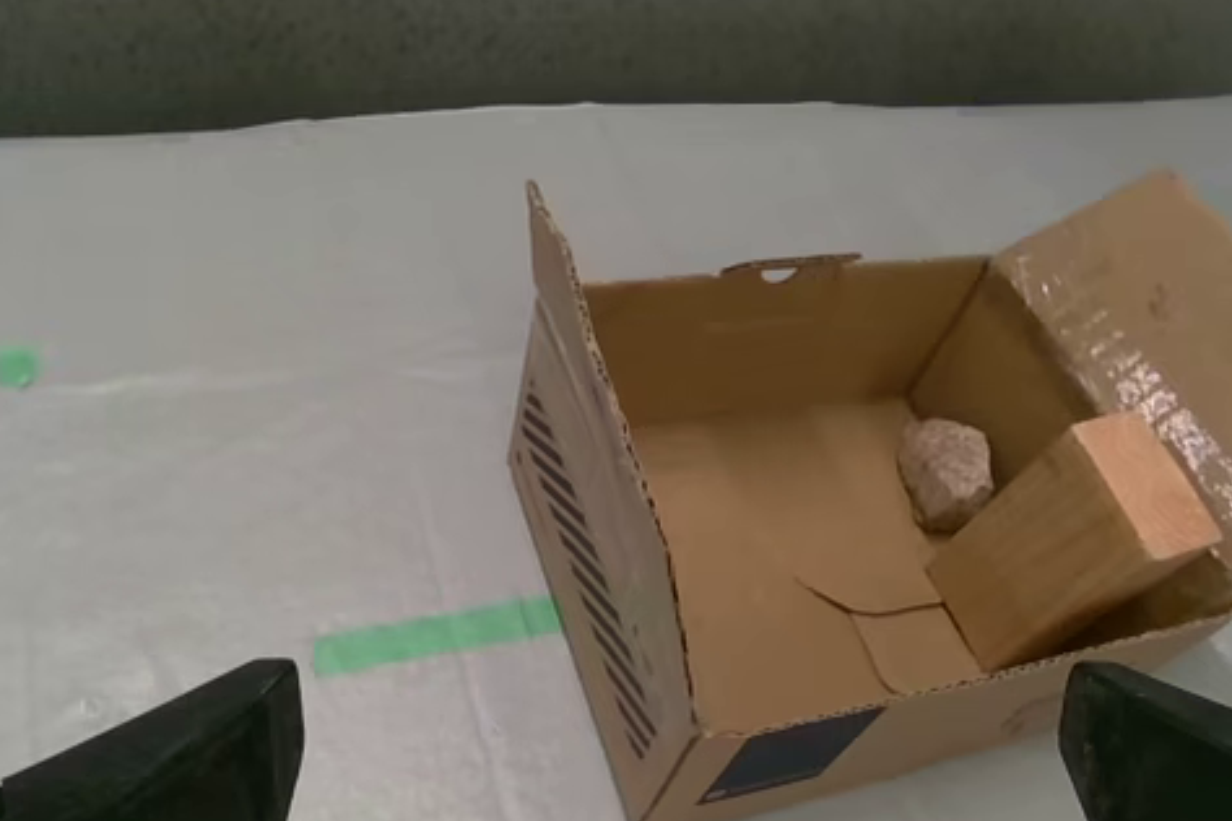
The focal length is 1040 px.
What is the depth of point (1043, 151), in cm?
74.7
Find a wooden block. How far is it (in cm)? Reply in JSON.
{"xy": [1103, 515], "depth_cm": 38.5}
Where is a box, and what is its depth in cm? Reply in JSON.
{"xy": [768, 650], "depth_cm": 46.3}
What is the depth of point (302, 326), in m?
0.53
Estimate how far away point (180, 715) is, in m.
0.09
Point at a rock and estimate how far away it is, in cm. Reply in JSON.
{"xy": [942, 455], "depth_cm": 50.5}
